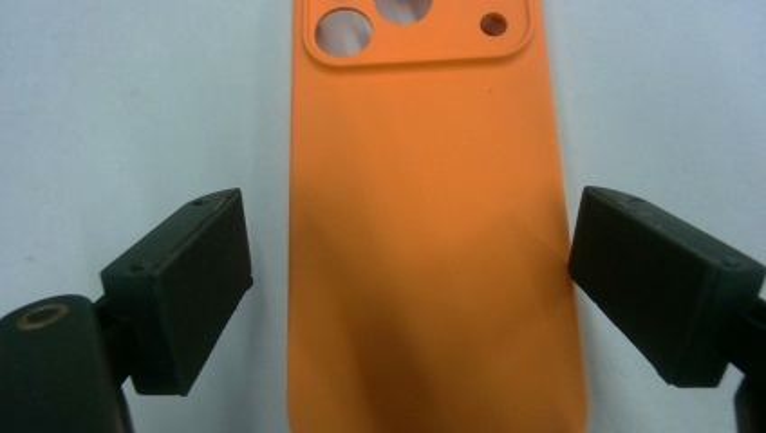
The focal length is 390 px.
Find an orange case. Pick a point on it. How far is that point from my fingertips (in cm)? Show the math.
Where the fingertips would meet: at (413, 239), depth ≈ 11.2 cm
Orange case: at (434, 336), depth ≈ 9.7 cm
Ahead = object depth − fingertip depth = 9.7 − 11.2 = -1.5 cm
Right of the fingertips ≈ 0.4 cm
Down from the fingertips ≈ 2.3 cm
Straight-line distance = √(ahead² + right² + down²) = √((-1.5)² + 0.4² + 2.3²) = 2.8 cm
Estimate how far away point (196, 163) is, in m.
0.12
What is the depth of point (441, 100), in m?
0.11
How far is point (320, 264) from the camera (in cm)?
10.3
